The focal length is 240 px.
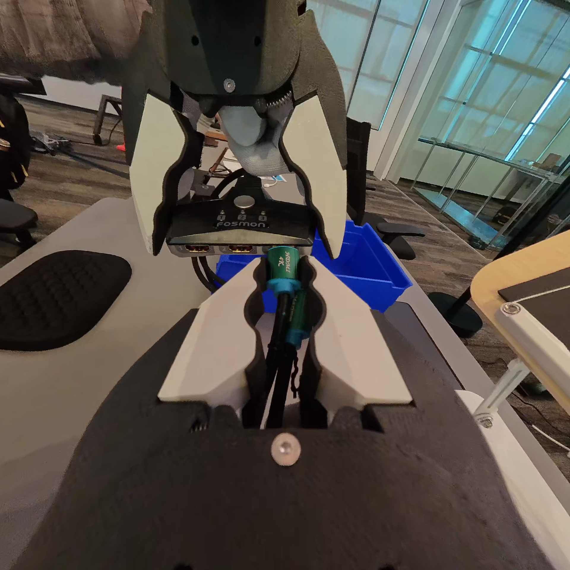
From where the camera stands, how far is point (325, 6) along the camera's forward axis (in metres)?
3.578

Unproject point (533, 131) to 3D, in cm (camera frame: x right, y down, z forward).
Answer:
(454.9, -281.6, 437.5)

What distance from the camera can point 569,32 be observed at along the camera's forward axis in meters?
3.743

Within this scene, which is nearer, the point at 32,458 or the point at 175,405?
the point at 175,405

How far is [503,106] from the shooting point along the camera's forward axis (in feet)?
14.102

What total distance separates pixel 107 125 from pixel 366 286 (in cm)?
474.2

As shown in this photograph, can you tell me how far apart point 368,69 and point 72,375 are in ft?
18.354

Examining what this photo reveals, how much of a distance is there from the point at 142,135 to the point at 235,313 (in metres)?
0.123

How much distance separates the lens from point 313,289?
10.5 cm

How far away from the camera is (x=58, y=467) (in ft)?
0.672

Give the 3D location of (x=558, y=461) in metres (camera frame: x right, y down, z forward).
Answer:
(1.216, 0.785, 1.064)

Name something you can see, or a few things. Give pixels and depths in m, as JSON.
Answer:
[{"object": "blue bin", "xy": [364, 262], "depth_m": 0.498}, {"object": "green plug", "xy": [281, 262], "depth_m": 0.134}]

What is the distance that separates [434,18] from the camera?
3677 mm

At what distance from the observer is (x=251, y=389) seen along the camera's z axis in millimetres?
72

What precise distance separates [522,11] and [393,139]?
2243 millimetres

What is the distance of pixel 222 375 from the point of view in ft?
0.224

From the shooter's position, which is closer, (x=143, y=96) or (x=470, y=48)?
(x=143, y=96)

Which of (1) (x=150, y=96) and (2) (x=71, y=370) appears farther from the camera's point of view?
(2) (x=71, y=370)
